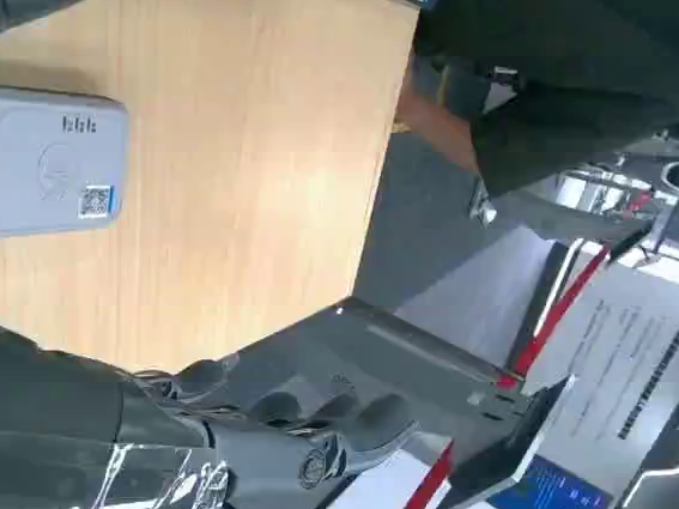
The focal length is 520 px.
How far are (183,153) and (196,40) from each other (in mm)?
84

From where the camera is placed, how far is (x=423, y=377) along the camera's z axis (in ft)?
5.11

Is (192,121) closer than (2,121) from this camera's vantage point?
No

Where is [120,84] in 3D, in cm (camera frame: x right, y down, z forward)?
(-14.6, -11.3, 33.4)

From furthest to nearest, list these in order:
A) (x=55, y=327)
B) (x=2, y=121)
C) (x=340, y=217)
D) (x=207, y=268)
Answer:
(x=340, y=217) → (x=207, y=268) → (x=55, y=327) → (x=2, y=121)

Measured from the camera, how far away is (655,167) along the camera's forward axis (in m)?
1.90

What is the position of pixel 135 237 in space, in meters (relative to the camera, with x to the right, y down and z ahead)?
(-0.158, -0.013, 0.388)

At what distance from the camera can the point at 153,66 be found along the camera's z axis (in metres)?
0.35

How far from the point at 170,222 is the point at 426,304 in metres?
3.31

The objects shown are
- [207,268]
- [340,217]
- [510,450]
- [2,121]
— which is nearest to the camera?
[2,121]

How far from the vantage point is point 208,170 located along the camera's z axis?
43.2 cm

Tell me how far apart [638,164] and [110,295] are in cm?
199.8

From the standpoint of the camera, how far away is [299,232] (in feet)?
1.97

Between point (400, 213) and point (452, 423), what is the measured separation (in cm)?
149.2

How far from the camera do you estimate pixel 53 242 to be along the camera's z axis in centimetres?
33.2

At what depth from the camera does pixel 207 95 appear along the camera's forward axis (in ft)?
1.32

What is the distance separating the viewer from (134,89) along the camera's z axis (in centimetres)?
34.4

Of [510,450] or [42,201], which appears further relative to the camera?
[510,450]

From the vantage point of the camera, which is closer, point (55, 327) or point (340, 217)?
point (55, 327)

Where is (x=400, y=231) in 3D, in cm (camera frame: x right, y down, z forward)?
(31.8, -12.0, 284.1)

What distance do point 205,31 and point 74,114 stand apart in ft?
0.44

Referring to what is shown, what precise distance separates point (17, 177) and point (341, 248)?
475 millimetres

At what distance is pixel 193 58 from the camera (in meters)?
0.38
